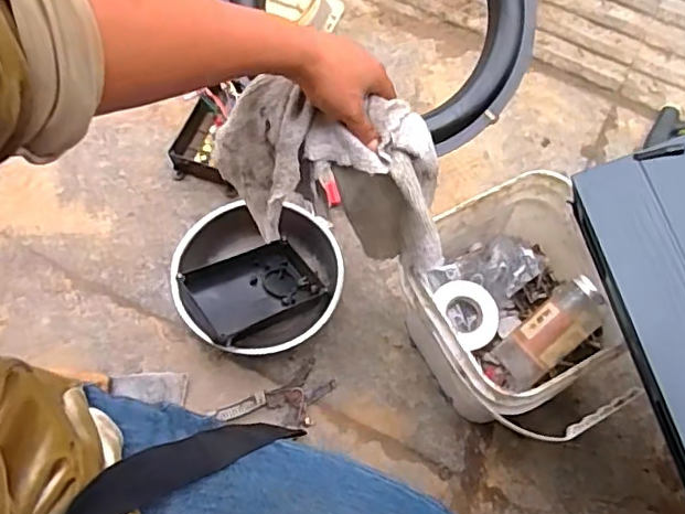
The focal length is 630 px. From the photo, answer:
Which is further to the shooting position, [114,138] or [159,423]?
[114,138]

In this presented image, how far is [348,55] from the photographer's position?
0.494 metres

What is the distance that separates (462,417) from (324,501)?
33.6 cm

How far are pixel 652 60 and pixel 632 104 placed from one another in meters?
0.100

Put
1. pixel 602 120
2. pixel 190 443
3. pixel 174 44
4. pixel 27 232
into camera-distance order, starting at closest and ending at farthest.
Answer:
pixel 174 44
pixel 190 443
pixel 27 232
pixel 602 120

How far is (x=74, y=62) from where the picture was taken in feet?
1.060

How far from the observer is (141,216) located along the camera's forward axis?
34.02 inches

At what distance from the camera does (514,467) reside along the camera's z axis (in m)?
0.728

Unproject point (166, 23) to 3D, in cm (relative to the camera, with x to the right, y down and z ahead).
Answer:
(-10.0, -13.3, 37.2)

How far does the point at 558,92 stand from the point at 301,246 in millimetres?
476

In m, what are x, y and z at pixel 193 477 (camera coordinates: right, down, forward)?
(-0.100, 0.148, 0.431)

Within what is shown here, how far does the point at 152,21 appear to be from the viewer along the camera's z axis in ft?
1.204

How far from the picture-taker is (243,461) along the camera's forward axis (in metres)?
0.454

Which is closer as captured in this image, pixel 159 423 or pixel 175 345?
pixel 159 423

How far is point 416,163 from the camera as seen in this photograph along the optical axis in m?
0.561

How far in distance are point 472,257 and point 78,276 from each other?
498 millimetres

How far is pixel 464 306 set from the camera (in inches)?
27.93

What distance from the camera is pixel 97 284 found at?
82.6 cm

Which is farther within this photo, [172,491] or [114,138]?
[114,138]

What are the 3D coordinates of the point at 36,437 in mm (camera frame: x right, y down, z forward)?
(-174, 103, 373)

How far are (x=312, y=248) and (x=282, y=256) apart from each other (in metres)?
0.040

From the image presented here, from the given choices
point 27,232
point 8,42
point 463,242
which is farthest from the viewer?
point 27,232

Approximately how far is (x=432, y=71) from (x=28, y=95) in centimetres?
74.8
